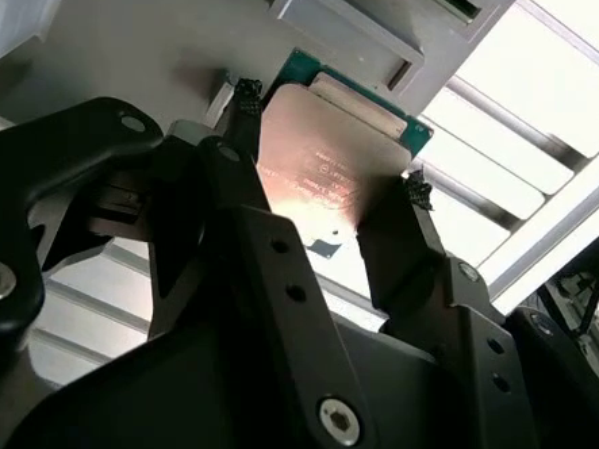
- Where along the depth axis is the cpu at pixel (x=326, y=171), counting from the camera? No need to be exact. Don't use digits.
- fifteen centimetres
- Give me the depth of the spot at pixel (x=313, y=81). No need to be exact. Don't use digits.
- thirteen centimetres
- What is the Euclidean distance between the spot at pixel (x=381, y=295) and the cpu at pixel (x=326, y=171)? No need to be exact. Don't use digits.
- four centimetres
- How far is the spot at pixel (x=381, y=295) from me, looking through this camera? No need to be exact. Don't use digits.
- fourteen centimetres
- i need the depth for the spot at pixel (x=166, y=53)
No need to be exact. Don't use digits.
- twenty centimetres
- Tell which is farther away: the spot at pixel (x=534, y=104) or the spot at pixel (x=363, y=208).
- the spot at pixel (x=534, y=104)
